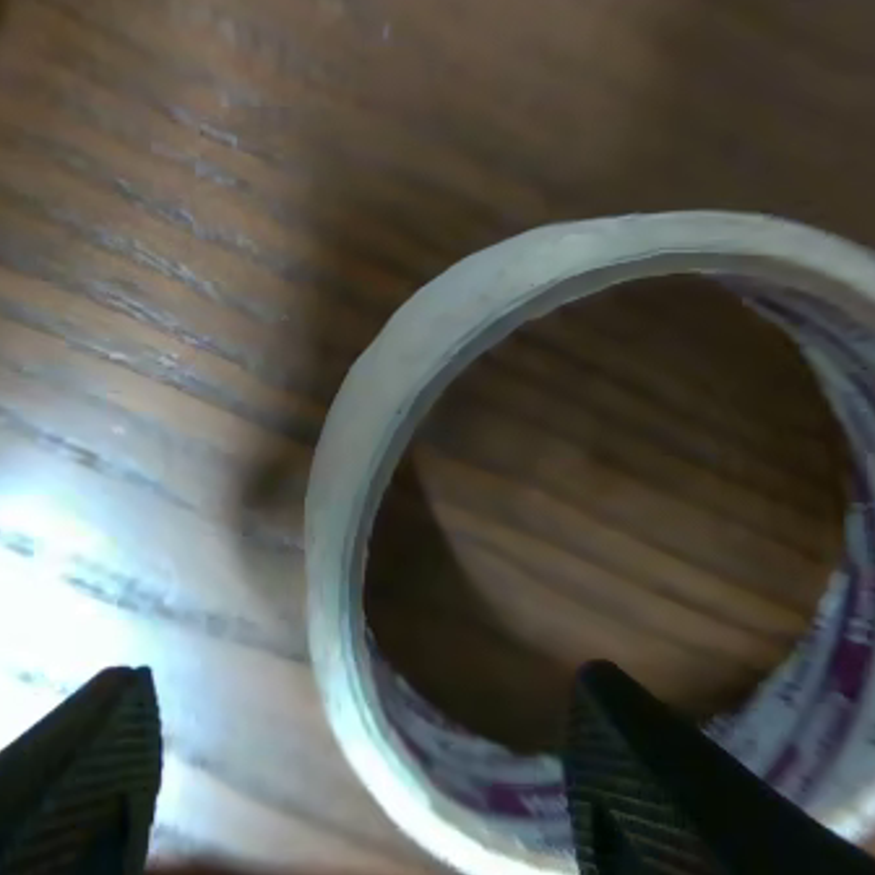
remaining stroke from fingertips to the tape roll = 0.7 in
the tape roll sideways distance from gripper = right 2.7 in
